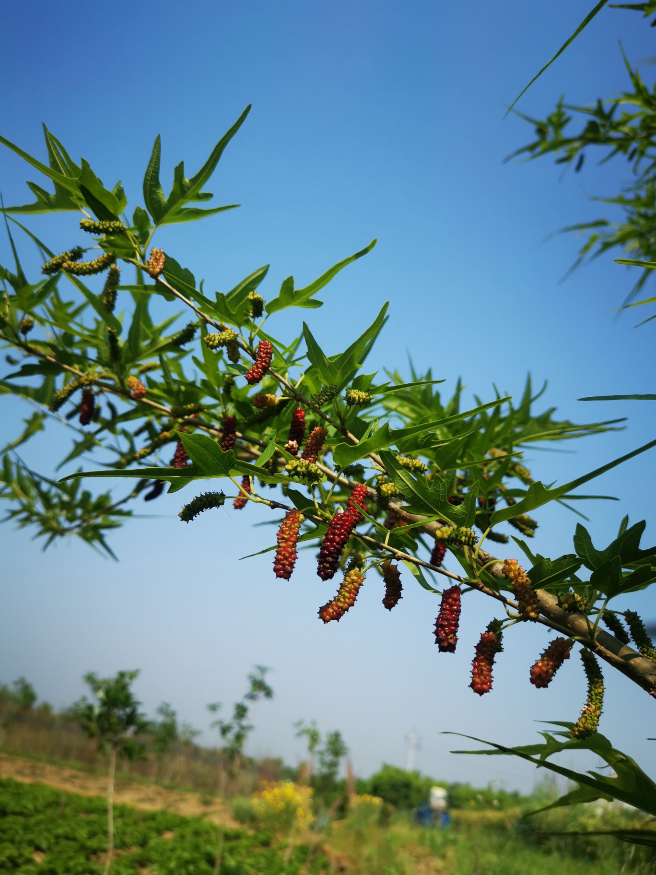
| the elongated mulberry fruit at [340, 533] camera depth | 254 millimetres. |
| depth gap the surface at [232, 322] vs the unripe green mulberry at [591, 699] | 81 millimetres. |
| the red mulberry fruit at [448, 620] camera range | 246 millimetres. |
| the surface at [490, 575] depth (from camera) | 259 millimetres. |
